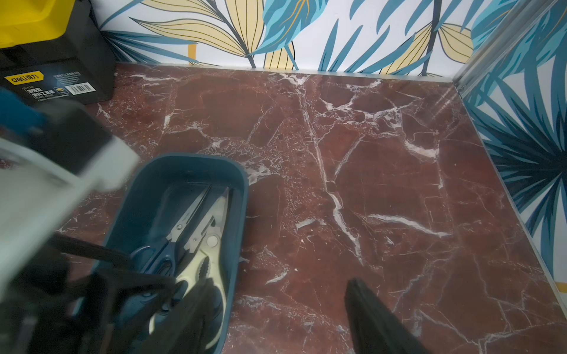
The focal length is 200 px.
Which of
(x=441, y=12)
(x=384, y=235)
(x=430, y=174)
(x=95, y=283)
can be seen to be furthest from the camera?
(x=441, y=12)

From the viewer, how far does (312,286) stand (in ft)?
0.932

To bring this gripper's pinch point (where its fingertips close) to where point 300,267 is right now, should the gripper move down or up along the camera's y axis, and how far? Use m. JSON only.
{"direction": "down", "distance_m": 0.077}

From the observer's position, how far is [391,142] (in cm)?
39.8

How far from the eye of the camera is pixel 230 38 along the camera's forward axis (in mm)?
462

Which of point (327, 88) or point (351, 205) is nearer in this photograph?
point (351, 205)

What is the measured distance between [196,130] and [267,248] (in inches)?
10.18

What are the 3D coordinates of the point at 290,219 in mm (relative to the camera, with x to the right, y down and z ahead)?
(19, 69, 326)

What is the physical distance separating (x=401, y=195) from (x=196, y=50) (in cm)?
54.1

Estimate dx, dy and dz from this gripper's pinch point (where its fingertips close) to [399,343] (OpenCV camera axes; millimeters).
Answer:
(35, -4, -36)

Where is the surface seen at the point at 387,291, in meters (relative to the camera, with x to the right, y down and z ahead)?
(0.155, 0.155, 0.284)

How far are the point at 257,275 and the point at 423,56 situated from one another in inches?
22.80

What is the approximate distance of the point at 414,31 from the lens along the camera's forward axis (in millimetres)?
431

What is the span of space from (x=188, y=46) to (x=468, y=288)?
2.258ft

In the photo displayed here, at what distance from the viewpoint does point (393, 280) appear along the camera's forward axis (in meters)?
0.290

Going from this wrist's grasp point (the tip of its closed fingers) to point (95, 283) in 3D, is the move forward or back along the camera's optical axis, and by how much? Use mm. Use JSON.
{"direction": "forward", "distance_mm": 19}

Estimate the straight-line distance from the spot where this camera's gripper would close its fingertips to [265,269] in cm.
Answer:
21.4

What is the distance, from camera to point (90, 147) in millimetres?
111

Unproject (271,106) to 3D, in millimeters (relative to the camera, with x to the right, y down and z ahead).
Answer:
(-16, -138, 433)

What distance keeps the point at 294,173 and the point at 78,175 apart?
29.0cm

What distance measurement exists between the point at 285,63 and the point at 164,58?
304 mm

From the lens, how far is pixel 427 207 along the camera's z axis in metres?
0.340

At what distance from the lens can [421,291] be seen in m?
0.284

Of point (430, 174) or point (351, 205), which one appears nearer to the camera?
point (351, 205)

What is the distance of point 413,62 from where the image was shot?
19.17 inches

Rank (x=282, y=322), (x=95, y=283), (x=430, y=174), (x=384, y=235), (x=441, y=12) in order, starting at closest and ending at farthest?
1. (x=95, y=283)
2. (x=282, y=322)
3. (x=384, y=235)
4. (x=430, y=174)
5. (x=441, y=12)

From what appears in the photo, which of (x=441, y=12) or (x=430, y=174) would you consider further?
(x=441, y=12)
